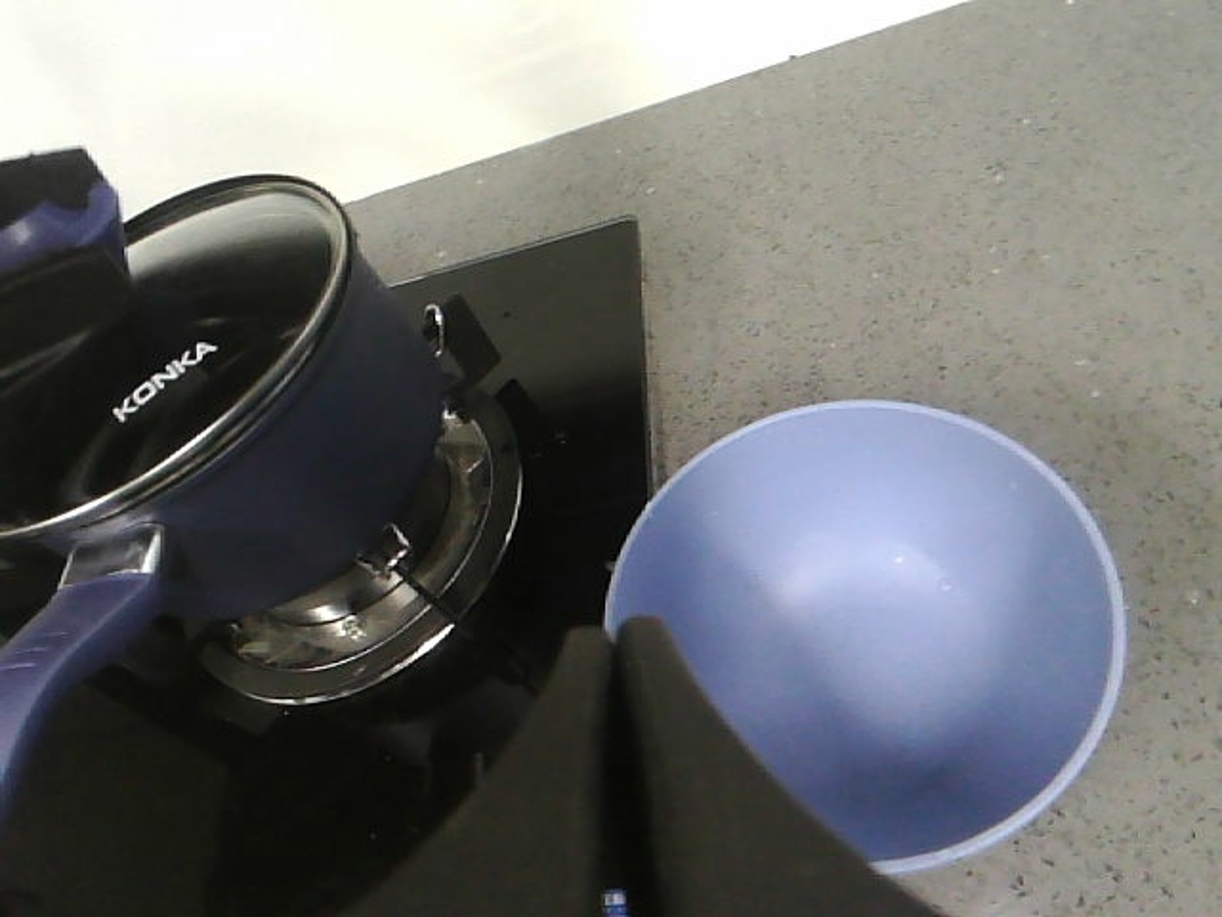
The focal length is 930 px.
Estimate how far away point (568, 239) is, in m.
0.530
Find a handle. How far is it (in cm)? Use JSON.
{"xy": [107, 597], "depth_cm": 28.9}
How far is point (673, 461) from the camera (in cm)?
42.3
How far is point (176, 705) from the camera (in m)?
0.429
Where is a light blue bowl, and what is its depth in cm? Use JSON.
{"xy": [881, 583], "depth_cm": 34.5}
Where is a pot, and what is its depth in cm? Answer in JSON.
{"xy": [222, 440], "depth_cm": 29.8}
